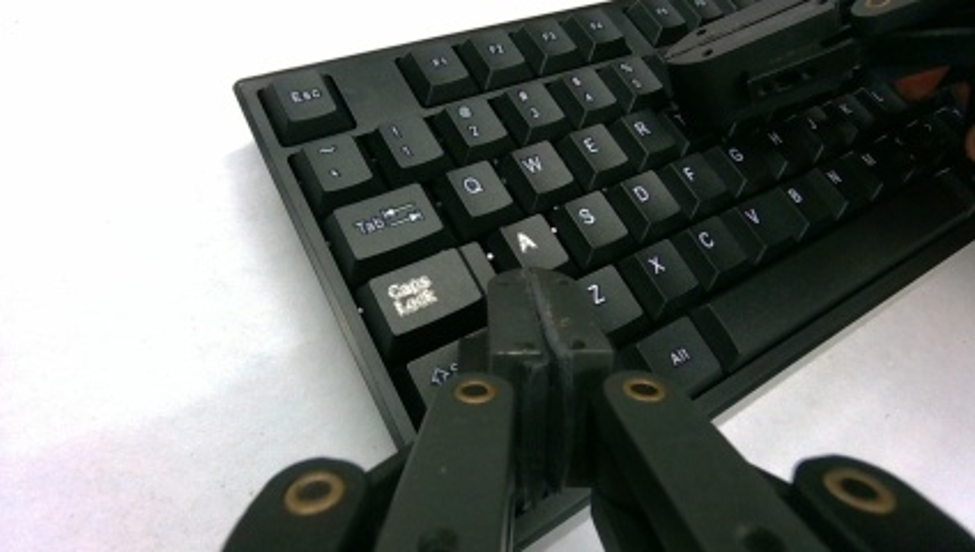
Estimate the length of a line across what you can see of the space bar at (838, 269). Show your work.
True size ≈ 1.7 cm
Opposite edges: (819, 239), (853, 291)
Size in the image = √((853 − 819)² + (291 − 239)²) = 62 px
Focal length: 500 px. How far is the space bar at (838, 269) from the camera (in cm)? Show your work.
Distance from the camera = focal length × true size ÷ size in the image = 500 × 1.7 ÷ 62 = 13.7 cm
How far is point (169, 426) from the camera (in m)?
0.105
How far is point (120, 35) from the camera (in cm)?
15.0
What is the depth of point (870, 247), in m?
0.145
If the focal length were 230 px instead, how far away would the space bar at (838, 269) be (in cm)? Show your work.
Distance from the camera = focal length × true size ÷ size in the image = 230 × 1.7 ÷ 62 = 6.3 cm
